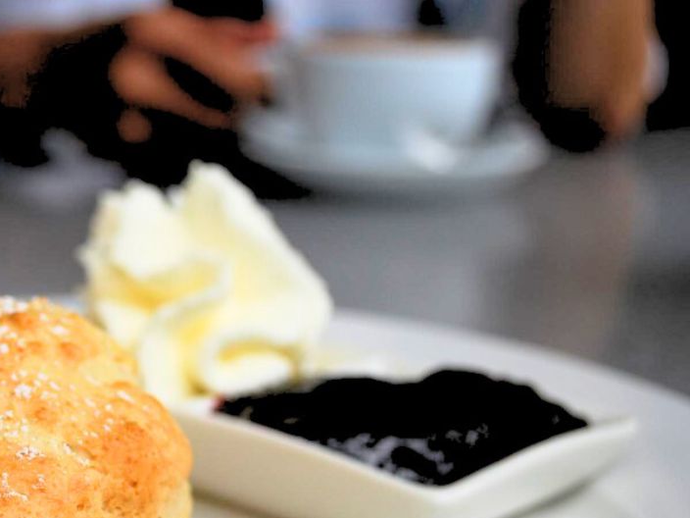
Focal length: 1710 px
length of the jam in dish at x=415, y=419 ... 3.2 in
